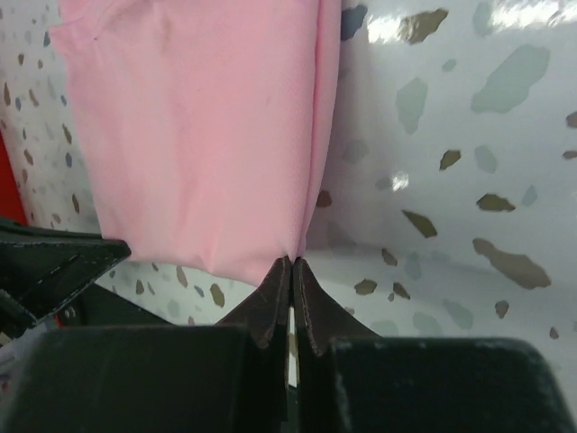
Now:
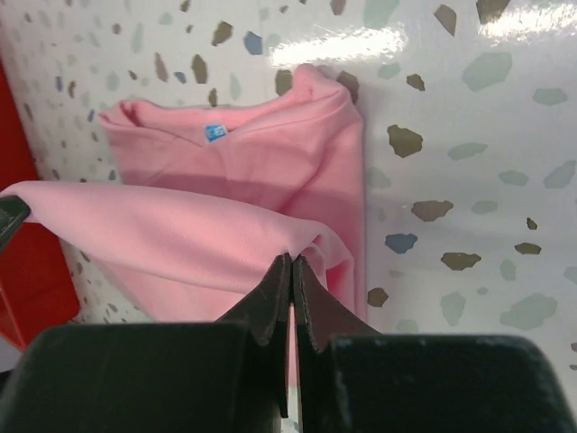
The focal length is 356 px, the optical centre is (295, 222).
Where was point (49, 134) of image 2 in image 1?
out of view
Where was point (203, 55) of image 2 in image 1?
out of view
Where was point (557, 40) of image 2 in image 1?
out of view
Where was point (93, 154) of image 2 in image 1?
[26, 16]
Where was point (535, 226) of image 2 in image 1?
out of view
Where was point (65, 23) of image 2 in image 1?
out of view
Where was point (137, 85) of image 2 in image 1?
out of view
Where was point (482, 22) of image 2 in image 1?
out of view
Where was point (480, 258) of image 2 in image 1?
[445, 13]
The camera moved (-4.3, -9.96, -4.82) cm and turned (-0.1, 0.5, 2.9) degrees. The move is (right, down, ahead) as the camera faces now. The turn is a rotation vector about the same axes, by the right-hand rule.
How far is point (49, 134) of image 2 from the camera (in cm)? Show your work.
Same point in image 1: out of view, so can't triangulate
Depth by eye ≈ 38.7 cm
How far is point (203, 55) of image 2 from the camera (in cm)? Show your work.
Same point in image 1: out of view, so can't triangulate
Depth by eye ≈ 23.4 cm
